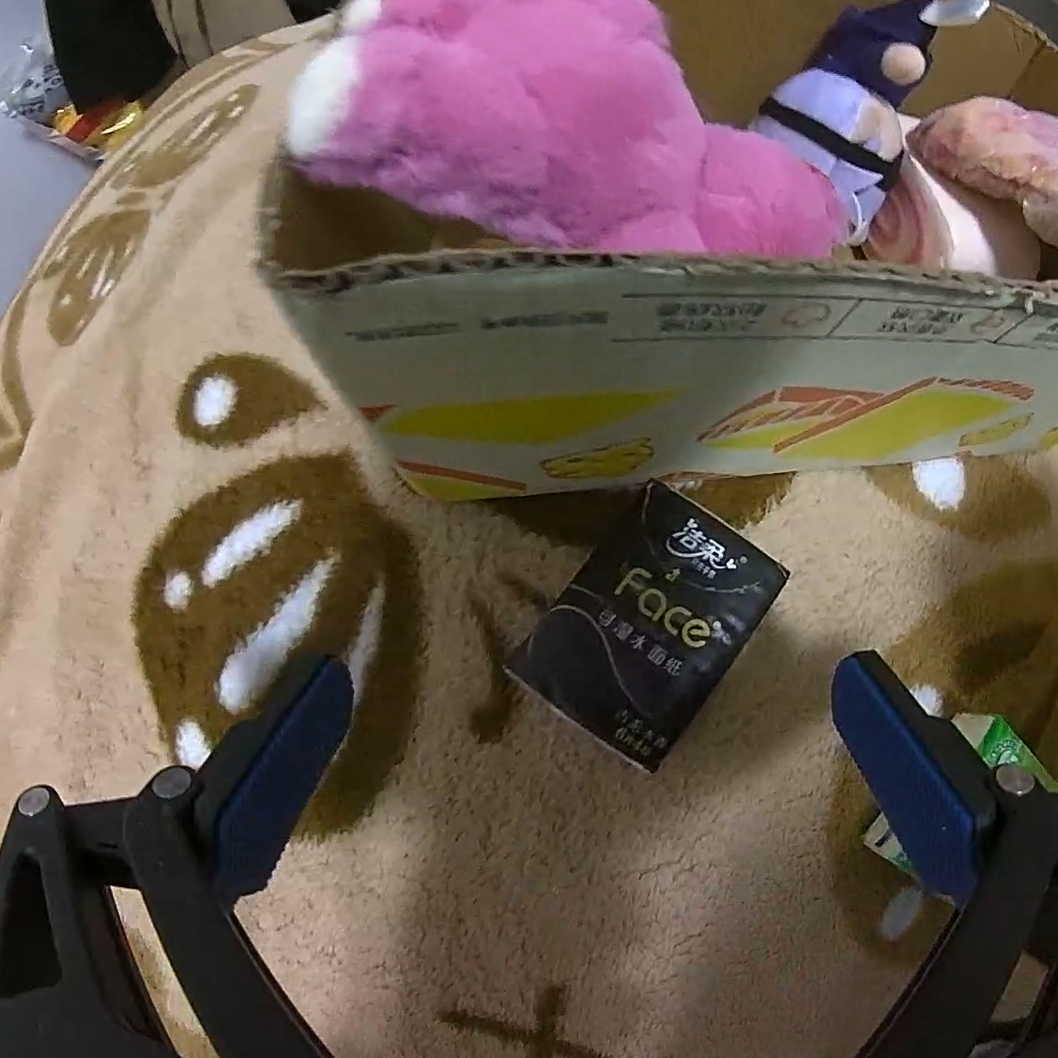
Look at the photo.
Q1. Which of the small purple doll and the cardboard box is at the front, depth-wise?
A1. the cardboard box

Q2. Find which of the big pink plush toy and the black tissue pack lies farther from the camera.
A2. the black tissue pack

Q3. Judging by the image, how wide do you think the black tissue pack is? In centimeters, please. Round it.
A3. 5 centimetres

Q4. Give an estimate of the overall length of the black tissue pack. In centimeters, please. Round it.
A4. 7 centimetres

